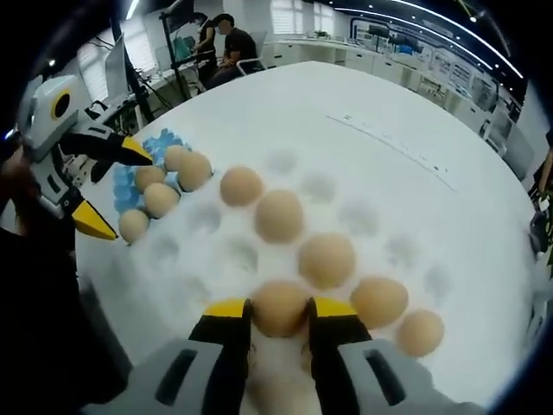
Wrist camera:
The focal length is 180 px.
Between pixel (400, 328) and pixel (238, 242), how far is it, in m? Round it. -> 0.15
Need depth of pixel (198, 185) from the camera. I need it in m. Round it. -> 0.19
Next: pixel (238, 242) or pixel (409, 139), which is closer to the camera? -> pixel (238, 242)
